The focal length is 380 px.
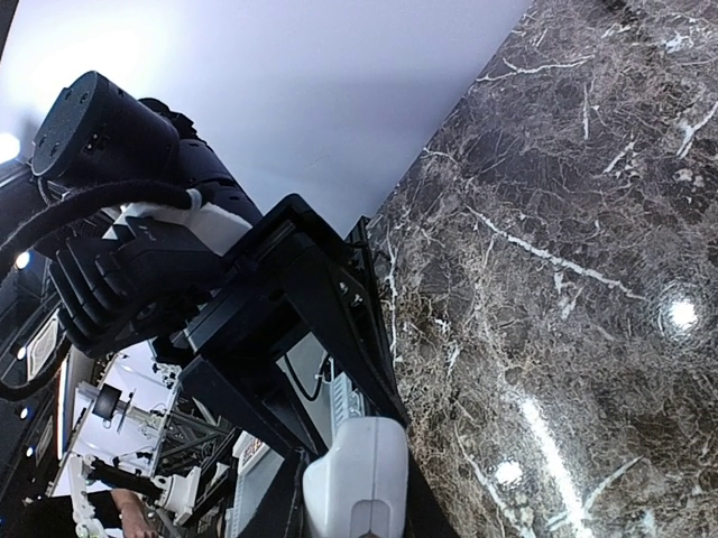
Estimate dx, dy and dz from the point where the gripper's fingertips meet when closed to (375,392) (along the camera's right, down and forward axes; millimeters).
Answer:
(10, -4, 50)

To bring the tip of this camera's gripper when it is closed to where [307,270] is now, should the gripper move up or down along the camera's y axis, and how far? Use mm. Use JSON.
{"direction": "up", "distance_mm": 52}

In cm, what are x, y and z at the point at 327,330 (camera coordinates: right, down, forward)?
(-0.8, 2.3, 14.5)

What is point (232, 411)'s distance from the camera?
0.487ft

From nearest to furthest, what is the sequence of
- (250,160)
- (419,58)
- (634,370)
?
(634,370)
(419,58)
(250,160)

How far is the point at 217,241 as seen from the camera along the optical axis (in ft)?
0.506

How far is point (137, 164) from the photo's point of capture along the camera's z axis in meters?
0.156

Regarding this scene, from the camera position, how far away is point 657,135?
225 mm

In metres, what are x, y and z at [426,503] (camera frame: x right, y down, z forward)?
(0.017, 0.051, 0.072)

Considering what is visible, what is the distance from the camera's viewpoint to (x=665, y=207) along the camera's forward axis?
20.3 cm

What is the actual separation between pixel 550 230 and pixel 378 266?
1.067 feet

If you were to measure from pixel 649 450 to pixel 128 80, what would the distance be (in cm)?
87.4

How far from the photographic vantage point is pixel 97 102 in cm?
12.8

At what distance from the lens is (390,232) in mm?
617

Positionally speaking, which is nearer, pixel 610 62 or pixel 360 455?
pixel 360 455

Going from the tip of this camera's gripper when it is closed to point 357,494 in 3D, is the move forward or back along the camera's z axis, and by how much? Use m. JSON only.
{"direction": "back", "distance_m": 0.034}

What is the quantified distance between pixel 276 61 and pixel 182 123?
467 millimetres

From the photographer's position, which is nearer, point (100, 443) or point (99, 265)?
point (99, 265)

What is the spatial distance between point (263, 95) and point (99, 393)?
3.361m

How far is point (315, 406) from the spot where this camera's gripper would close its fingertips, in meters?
0.478

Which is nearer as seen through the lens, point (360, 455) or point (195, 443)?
point (360, 455)

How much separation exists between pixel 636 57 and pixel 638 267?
0.768 ft

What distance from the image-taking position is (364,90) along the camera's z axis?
0.642 meters

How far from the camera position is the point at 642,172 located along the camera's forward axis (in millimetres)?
232

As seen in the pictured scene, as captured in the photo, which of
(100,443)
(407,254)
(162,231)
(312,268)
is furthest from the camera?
(100,443)

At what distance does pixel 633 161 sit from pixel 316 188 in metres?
0.582

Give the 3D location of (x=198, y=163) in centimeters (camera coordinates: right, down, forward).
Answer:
(-8.3, -5.9, 19.7)
